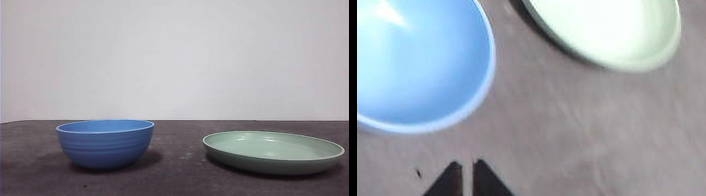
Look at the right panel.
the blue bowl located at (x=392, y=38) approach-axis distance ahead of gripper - 24 cm
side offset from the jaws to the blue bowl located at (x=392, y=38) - 6 cm left
